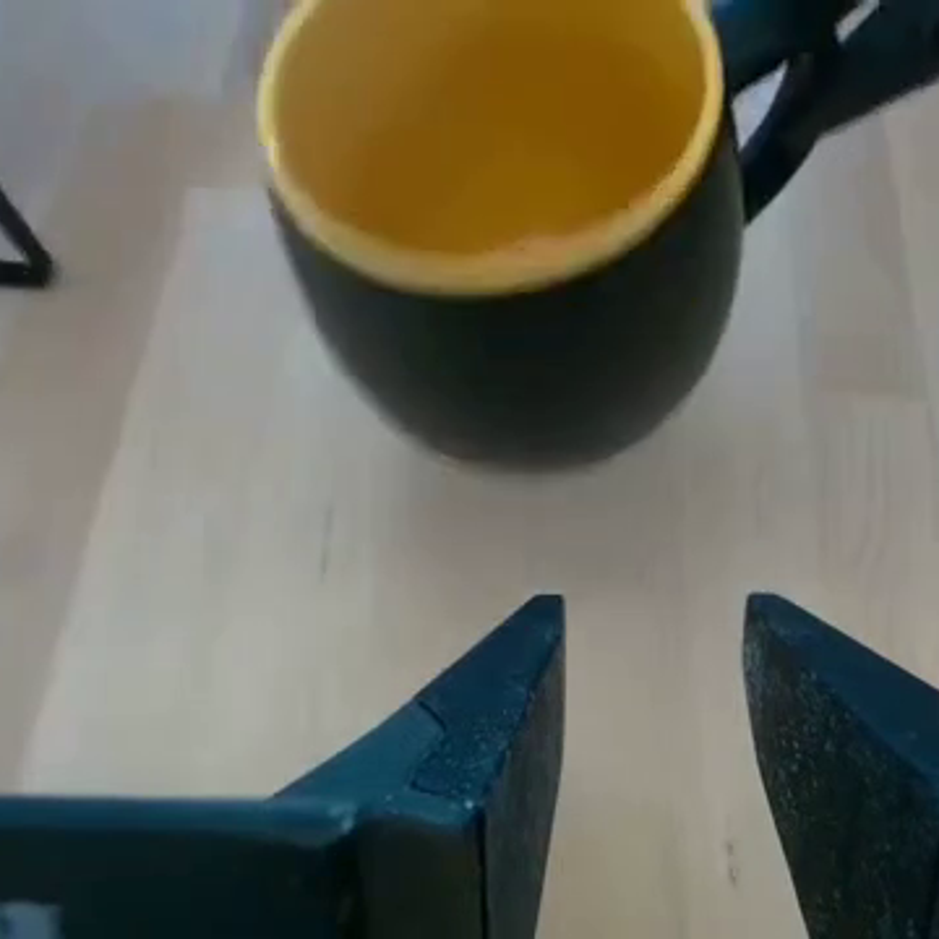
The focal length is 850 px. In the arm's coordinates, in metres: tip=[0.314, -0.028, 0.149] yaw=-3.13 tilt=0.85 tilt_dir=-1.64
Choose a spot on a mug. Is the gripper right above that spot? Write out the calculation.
Mug: at (551, 316)
Spot straight below the gripper: (565, 798)
Offset right in the picture ≈ -0.012 m
Offset up in the picture ≈ 0.064 m
Picture right, in the arm's axes = (cos(yaw), sin(yaw)) = (cos(-3.13), sin(-3.13)) = (-1.000, -0.012)
Picture up, in the arm's axes = (-sin(yaw), cos(yaw)) = (0.012, -1.000)
Move = offset right × picture right + offset up × picture up = -0.012 × (-1.000, -0.012) + 0.064 × (0.012, -1.000) = (0.013, -0.064) m
Goal = tip + move = (0.314, -0.028) + (0.013, -0.064) = (0.327, -0.092) m
Distance to move = √(0.013² + (-0.064)²) = 0.065 m
Lined up (within 0.02 m)? 0.065 ≥ 0.02, so no
